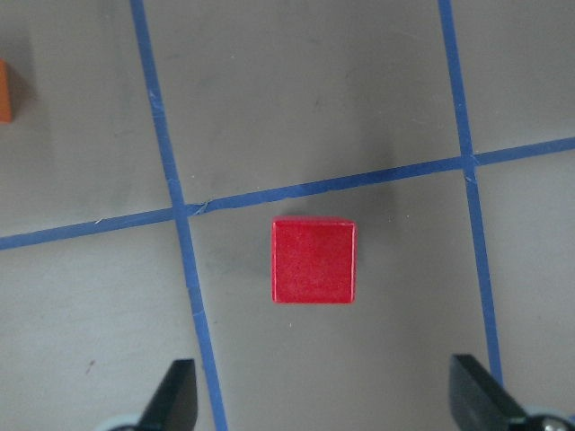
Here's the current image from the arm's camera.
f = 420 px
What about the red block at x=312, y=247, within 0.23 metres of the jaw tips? yes
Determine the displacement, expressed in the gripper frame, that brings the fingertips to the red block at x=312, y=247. right 0.001 metres, up 0.029 metres, forward 0.089 metres
